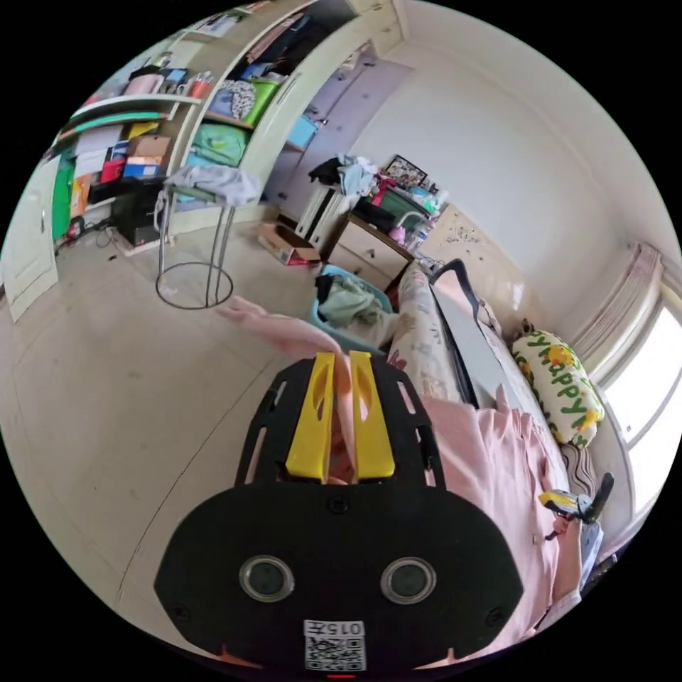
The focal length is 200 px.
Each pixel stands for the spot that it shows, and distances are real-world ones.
range the spot at pixel [478, 313] to the spot at pixel [460, 256]: 1.9 feet
range the spot at pixel [459, 260] to the spot at pixel [275, 205]: 5.9 feet
range the spot at pixel [371, 423] to the spot at pixel [360, 210]: 5.3 feet
the spot at pixel [460, 256] distance to camera: 5.0 feet
depth of the spot at pixel [360, 210]: 4.3 feet
nearest pick (the spot at pixel [275, 205], the spot at pixel [361, 452]): The spot at pixel [361, 452]
